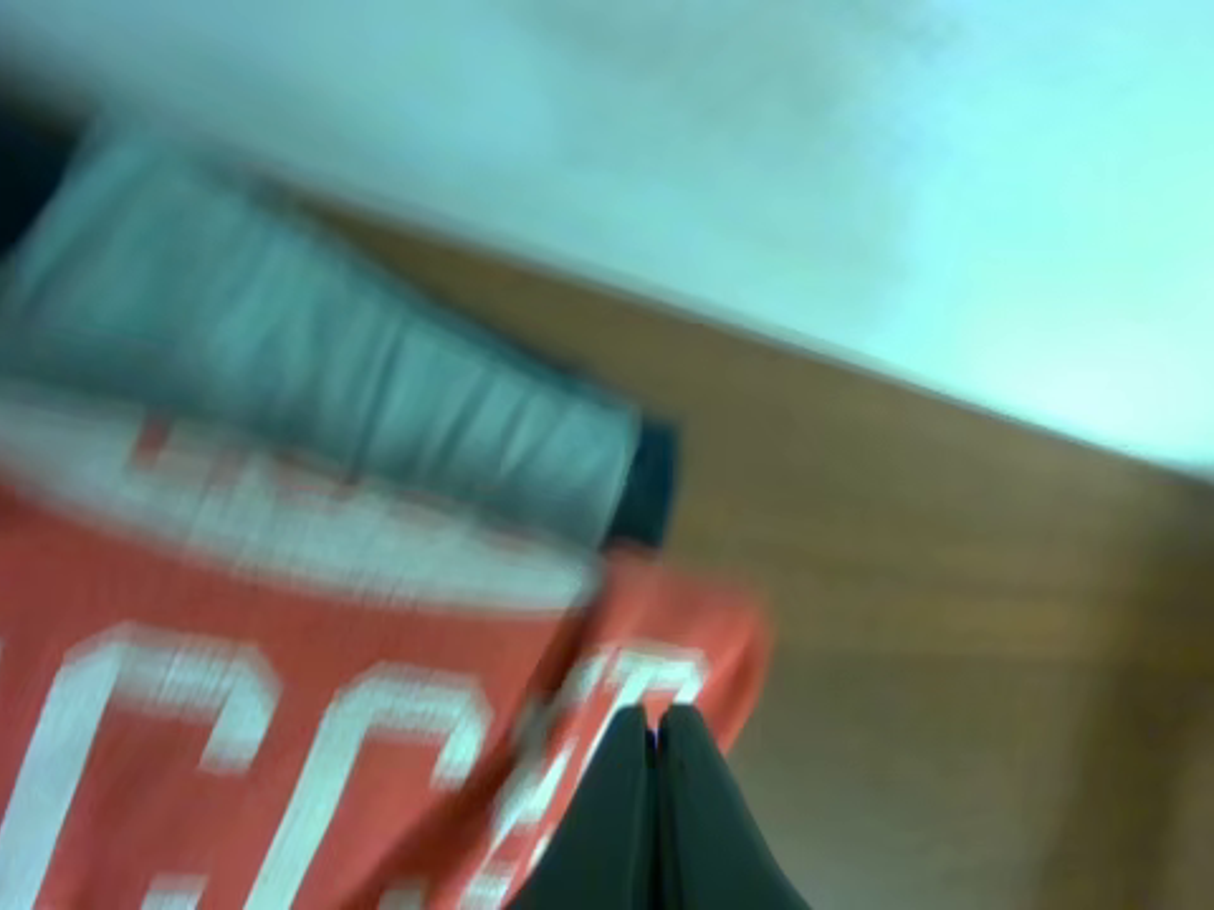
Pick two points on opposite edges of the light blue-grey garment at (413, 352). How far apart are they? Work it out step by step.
Actual size: about 15.4 cm
Opposite edges: (21, 243), (638, 415)
Size in the image = sqrt((638 - 21)^2 + (415 - 243)^2) = 641 px
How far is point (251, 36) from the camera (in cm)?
22.1
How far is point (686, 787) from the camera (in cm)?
7.2
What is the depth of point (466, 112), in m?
0.250
